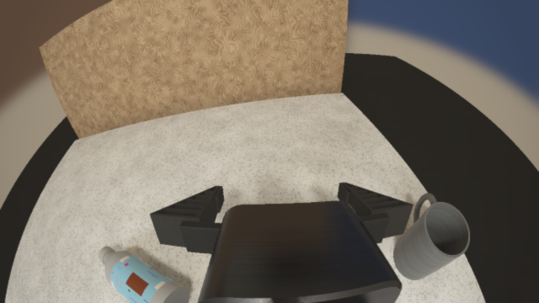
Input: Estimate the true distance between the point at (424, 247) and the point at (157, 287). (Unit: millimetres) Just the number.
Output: 300
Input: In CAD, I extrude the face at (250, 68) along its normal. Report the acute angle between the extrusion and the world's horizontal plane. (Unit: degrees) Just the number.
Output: 0
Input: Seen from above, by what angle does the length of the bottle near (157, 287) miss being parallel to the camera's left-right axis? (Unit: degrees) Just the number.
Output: 19
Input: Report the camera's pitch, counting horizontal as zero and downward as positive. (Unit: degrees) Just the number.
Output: 41
